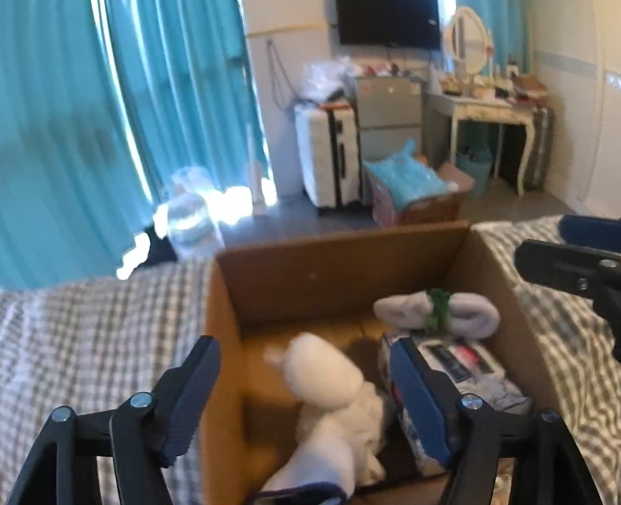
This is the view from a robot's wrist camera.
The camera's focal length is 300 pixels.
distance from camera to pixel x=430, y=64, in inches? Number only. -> 63.5
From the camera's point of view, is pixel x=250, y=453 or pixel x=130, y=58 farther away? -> pixel x=130, y=58
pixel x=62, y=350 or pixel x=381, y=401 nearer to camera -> pixel x=381, y=401
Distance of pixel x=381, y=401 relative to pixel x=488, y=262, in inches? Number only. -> 5.4
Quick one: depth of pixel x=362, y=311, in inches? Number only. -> 11.4
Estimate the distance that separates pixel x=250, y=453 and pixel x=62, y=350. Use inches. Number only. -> 11.6
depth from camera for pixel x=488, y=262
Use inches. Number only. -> 8.3
